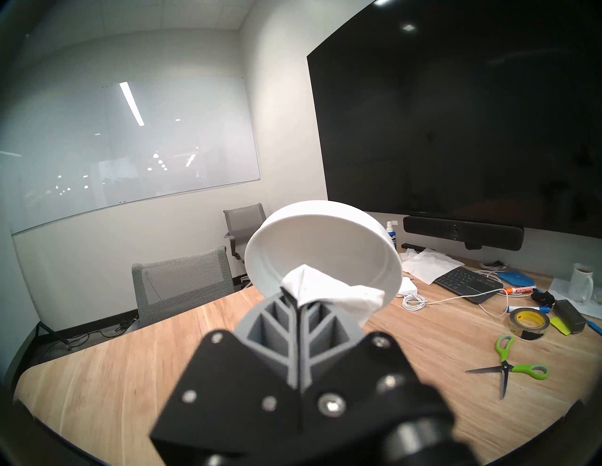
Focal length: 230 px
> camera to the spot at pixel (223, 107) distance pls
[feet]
I'd say 8.0 feet.
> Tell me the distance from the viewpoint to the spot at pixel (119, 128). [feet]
About 6.5 feet from the camera.
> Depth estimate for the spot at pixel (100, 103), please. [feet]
It's about 6.0 feet away.
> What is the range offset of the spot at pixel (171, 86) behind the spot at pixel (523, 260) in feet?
The spot at pixel (171, 86) sits 4.7 feet further back.
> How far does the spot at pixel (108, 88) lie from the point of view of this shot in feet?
Somewhere near 6.1 feet.
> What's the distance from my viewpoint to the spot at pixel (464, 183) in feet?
Depth: 2.4 feet.
